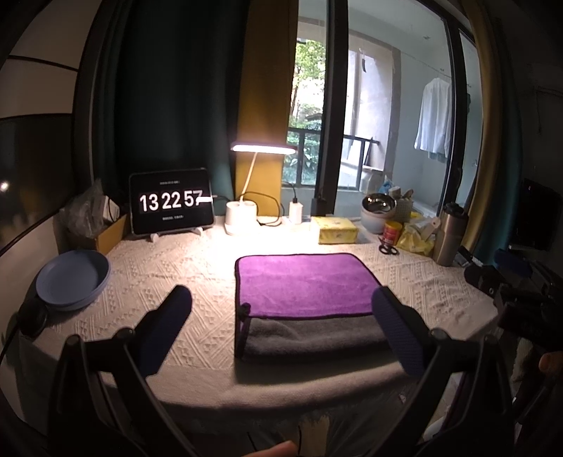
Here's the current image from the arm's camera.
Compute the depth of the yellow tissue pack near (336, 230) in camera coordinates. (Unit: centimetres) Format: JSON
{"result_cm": 58.3}

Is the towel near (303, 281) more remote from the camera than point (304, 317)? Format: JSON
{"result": true}

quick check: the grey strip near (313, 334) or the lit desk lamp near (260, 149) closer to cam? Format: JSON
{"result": "grey strip"}

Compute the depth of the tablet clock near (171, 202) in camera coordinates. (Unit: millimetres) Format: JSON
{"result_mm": 561}

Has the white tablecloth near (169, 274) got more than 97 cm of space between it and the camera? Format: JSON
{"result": false}

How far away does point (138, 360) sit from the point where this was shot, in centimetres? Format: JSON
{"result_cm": 5.5}

